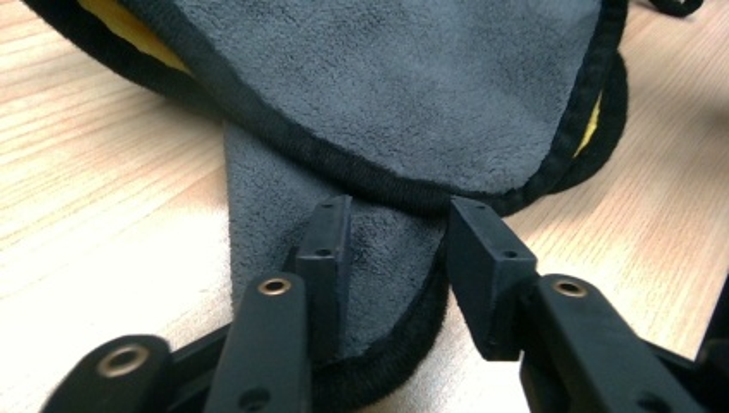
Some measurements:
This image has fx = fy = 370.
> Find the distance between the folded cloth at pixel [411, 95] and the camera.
That's 12.1 centimetres.
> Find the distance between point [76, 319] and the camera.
That's 9.6 centimetres.
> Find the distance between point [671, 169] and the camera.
That's 17.5 centimetres.
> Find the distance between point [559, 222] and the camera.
That's 14.2 centimetres.
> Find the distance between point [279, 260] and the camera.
That's 9.5 centimetres.
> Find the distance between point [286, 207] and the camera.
That's 10.1 centimetres.
